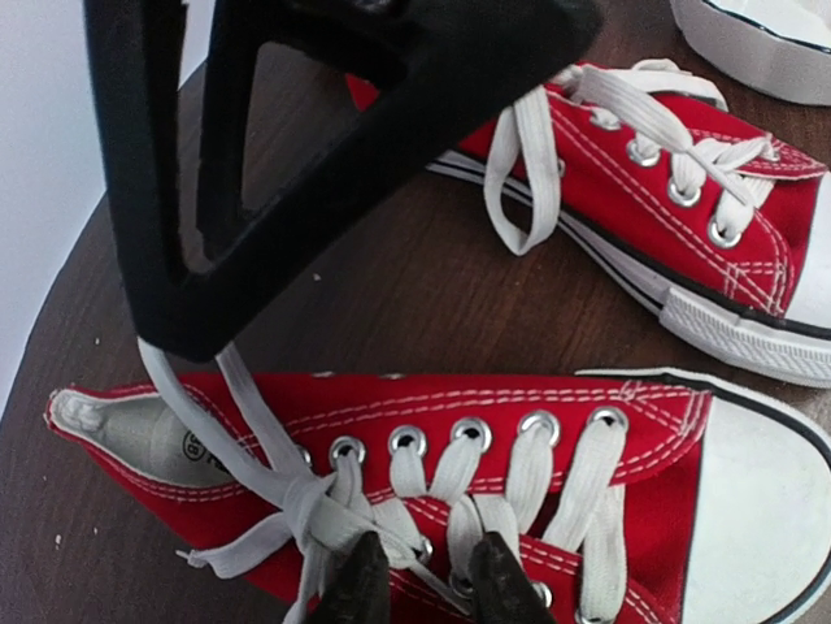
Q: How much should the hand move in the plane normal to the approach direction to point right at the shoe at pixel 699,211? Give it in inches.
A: 2.9 in to the right; 2.9 in up.
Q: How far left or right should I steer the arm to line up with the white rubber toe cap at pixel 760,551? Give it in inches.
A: 3.0 in to the right.
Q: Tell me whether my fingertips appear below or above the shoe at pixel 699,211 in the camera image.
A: Below.
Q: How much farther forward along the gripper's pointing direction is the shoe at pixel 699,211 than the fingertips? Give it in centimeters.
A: 4.2 cm.
